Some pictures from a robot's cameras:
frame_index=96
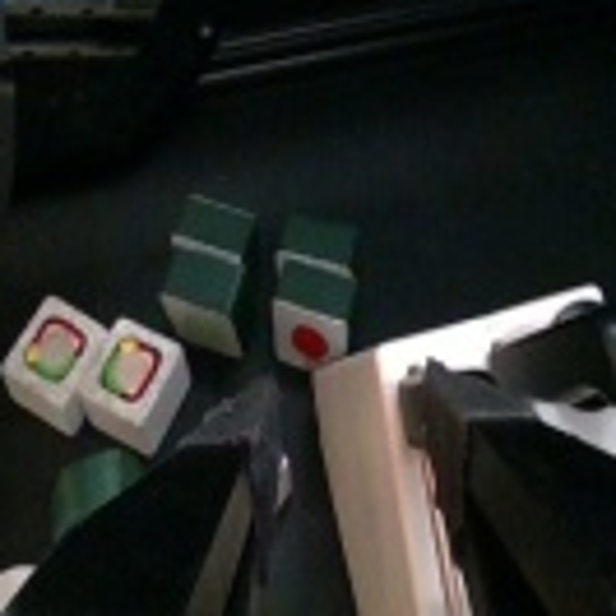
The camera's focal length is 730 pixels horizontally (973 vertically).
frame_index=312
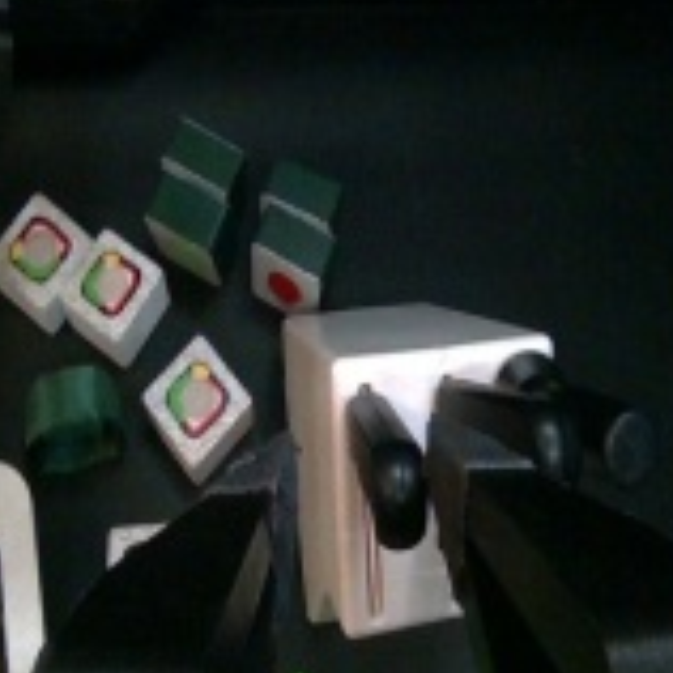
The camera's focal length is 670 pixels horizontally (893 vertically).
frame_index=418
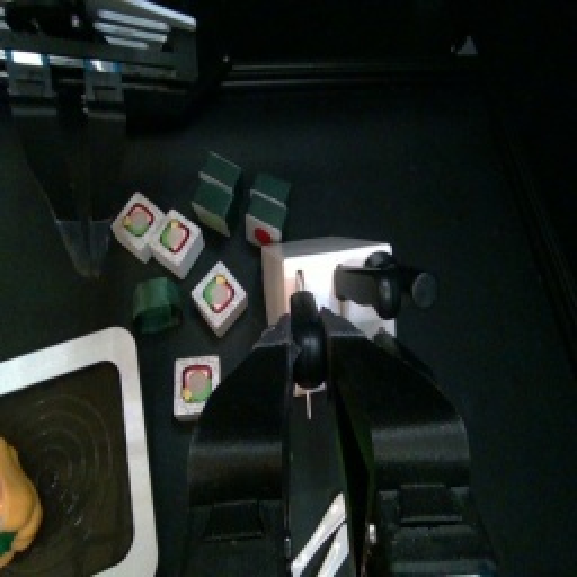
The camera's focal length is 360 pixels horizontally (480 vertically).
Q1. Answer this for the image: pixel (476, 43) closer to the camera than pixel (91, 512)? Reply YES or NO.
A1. NO

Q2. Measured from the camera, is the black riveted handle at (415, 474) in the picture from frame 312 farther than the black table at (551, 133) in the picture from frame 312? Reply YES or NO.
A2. NO

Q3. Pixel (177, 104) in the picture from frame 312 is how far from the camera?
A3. It's 0.386m away.

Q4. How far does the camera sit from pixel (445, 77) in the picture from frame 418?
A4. Roughly 0.467m from the viewpoint.

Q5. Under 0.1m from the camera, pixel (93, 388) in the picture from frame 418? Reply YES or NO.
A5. NO

